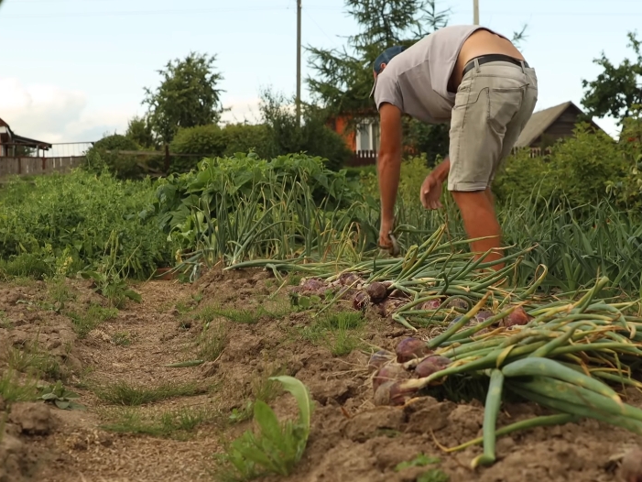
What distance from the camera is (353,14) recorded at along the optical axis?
24151mm

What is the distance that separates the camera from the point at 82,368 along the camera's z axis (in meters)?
3.35

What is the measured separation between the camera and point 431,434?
1760mm

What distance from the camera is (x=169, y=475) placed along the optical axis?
216 cm

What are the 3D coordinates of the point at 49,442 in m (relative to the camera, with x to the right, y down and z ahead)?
(-0.78, 0.58, 2.25)

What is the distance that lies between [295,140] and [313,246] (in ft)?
46.6

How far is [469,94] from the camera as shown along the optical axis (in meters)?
3.90

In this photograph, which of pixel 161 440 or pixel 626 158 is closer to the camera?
pixel 161 440

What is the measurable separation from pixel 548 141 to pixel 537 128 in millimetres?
18615

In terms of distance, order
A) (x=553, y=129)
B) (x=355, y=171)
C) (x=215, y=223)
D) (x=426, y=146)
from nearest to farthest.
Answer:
(x=215, y=223), (x=355, y=171), (x=426, y=146), (x=553, y=129)

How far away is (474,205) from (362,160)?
78.4 ft

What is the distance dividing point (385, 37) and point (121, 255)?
62.3ft

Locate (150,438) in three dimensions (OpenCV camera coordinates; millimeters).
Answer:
(-534, 619, 2468)

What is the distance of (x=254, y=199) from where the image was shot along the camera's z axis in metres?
6.30

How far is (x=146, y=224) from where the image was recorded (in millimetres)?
7510

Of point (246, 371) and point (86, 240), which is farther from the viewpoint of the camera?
point (86, 240)

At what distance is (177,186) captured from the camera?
7.49m

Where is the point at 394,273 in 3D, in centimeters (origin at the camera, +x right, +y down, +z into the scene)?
(35, 15, 373)

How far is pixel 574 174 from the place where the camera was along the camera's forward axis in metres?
7.49

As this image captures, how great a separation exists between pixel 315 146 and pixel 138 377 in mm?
16552

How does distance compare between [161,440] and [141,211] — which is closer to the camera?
[161,440]

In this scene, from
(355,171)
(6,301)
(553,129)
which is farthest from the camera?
(553,129)

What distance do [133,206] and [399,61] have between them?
498 cm
